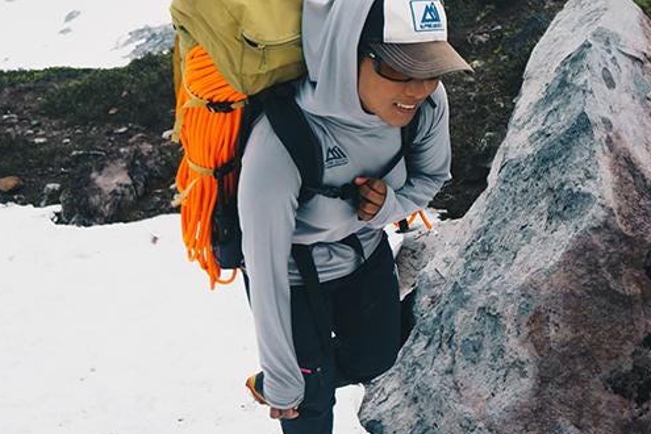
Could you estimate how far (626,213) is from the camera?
3944 millimetres

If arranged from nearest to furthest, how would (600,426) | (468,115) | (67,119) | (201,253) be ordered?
(201,253) → (600,426) → (468,115) → (67,119)

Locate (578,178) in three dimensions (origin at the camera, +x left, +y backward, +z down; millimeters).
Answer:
(-1777, -4069, -274)

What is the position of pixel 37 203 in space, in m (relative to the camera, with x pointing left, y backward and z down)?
(5.22, -11.96, -0.25)

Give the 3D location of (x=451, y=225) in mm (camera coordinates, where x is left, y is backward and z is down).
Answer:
(-1510, -7074, 103)

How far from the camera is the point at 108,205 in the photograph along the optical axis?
1063 centimetres

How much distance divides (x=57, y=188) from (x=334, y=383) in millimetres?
10211

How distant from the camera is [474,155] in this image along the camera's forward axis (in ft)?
29.8

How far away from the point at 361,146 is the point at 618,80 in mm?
2867

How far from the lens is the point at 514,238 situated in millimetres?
4404

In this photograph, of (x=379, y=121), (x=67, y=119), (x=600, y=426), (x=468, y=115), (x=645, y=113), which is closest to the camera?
(x=379, y=121)

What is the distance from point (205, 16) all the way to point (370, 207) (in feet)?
3.62

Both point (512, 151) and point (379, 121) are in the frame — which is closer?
point (379, 121)

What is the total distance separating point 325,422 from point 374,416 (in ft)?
4.28

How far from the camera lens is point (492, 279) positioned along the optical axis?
4411 mm

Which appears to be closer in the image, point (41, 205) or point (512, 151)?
point (512, 151)

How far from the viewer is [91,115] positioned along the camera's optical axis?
52.1 ft

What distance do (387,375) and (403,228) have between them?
123 centimetres

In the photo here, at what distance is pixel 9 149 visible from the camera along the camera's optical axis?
47.6 feet

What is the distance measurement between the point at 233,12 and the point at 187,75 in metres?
0.53

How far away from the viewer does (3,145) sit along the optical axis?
575 inches

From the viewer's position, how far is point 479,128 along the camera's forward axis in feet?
31.5

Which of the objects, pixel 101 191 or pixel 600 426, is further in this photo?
pixel 101 191
